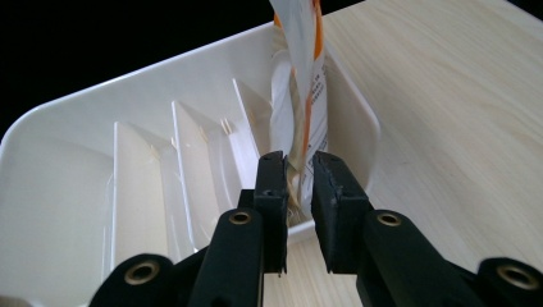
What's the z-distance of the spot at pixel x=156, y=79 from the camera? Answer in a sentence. From the viewpoint of this photo, the spot at pixel x=156, y=79 is 21.6 centimeters away.
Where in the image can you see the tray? x=58, y=166
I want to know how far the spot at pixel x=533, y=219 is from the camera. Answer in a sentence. Looking through the camera, the spot at pixel x=533, y=219 is about 18.8 centimeters away.
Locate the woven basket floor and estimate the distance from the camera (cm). This photo doesn't show any woven basket floor.
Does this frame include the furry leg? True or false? false
